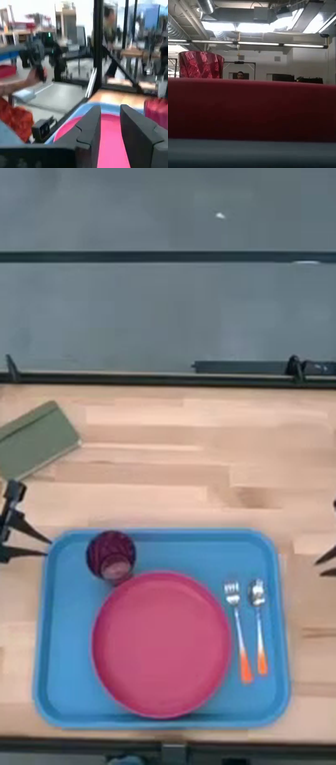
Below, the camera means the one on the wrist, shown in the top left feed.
Operator: Forward distance along the gripper's pointing direction, fingertips to the plate near (106, 131) in inches? A rough figure will do. Just the number.
Robot: 12
Operator: Seen from my wrist camera, is the plate near (106, 131) above or below my line, and how far in inches? A rough figure will do. Just the number. Positive means up.
Robot: -9
